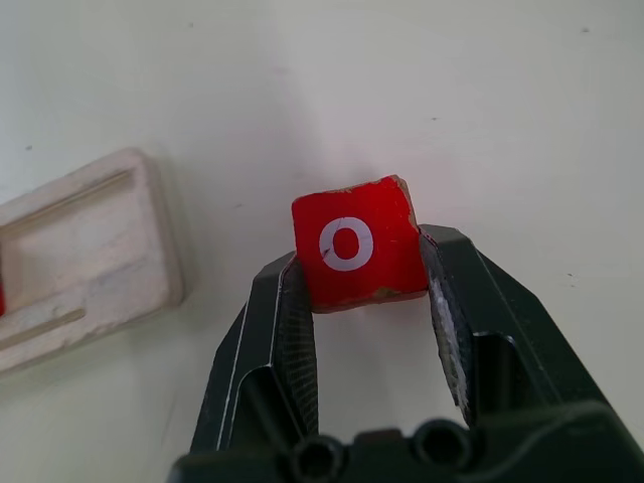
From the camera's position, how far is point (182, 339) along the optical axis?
0.120 m

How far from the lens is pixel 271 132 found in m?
0.133

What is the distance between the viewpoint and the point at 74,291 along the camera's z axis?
0.120 metres

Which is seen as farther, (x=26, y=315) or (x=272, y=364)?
(x=26, y=315)

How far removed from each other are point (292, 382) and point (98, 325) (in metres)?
0.076

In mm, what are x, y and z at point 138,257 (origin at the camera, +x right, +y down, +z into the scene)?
(-54, 5, 120)

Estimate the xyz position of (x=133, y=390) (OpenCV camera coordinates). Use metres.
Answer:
(-0.056, 0.045, 0.119)

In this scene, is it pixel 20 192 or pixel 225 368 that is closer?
pixel 225 368

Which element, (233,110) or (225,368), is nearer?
(225,368)

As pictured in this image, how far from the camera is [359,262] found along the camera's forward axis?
0.324ft

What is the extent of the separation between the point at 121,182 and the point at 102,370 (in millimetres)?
59

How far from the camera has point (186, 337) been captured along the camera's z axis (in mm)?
120

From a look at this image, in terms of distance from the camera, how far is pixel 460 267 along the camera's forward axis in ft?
0.246

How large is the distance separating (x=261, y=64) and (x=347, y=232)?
0.076 metres

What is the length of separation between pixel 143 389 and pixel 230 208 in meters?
0.061

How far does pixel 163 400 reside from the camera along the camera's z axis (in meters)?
0.118

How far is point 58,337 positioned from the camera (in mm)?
116

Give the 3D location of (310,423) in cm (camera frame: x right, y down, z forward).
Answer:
(-0.1, 3.5, 7.5)

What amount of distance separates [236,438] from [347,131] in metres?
0.099

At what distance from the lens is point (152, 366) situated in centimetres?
11.9

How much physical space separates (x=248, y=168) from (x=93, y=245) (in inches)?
2.13
